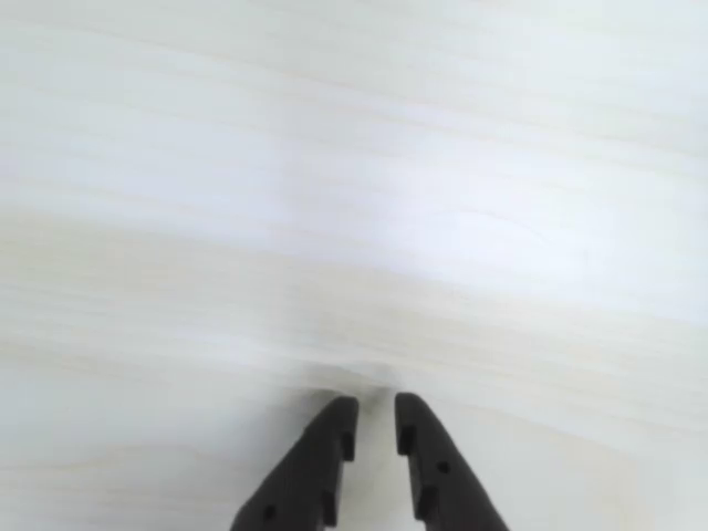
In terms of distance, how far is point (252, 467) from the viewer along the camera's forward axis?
12.8cm

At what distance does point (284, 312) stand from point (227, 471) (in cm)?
5.6

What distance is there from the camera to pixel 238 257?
126mm

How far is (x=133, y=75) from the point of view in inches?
4.86

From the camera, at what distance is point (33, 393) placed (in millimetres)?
126

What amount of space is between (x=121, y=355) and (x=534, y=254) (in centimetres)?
14.0

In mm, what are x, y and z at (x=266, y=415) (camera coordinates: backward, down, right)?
(-125, 41, -19)

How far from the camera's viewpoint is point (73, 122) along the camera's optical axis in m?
0.124

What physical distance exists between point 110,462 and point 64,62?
13.1cm

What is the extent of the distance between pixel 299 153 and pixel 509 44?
0.253 ft

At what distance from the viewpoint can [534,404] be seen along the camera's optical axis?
12.9 centimetres

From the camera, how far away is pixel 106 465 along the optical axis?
12.7cm

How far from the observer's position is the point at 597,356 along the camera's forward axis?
0.424 feet

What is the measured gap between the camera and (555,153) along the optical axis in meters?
0.127

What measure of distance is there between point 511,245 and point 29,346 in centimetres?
16.2

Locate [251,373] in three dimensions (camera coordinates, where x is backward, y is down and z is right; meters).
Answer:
(-0.127, 0.027, -0.024)

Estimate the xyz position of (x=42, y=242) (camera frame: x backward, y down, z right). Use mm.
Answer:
(-124, -15, -91)

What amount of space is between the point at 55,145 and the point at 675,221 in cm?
20.6
